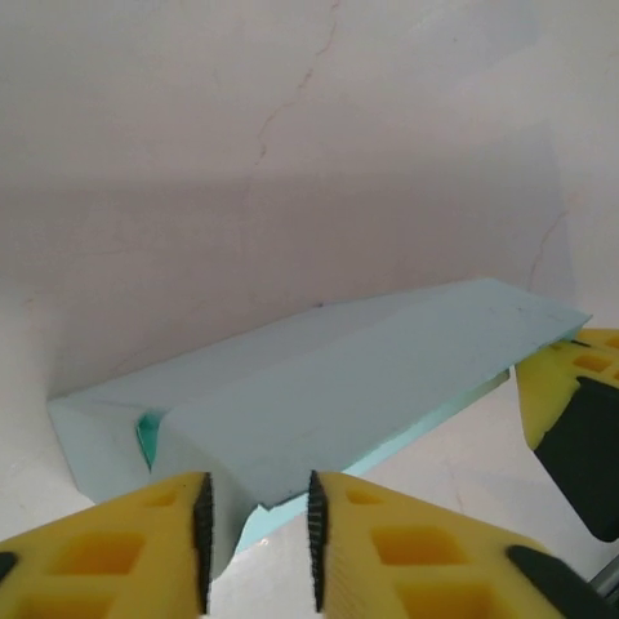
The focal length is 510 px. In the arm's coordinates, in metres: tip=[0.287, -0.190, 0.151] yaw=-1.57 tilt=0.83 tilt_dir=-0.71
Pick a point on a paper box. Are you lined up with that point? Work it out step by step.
Paper box: pixel (356, 375)
Going straight down, the gripper lands at: (234, 489)
Gap right in the image ≈ 0.045 m
Gap up in the image ≈ 0.023 m
Image right, in the arm's axes = (cos(yaw), sin(yaw)) = (cos(-1.57), sin(-1.57)) = (0.001, -1.000)
Image up, in the arm's axes = (-sin(yaw), cos(yaw)) = (1.000, 0.001)
Move = gap right × image right + gap up × image up = 0.045 × (0.001, -1.000) + 0.023 × (1.000, 0.001) = (0.023, -0.045) m
Target = tip + move = (0.287, -0.190) + (0.023, -0.045) = (0.310, -0.235) m
Distance to move = √(0.023² + (-0.045)²) = 0.051 m
Lined up (within 0.02 m)? 0.051 ≥ 0.02, so no
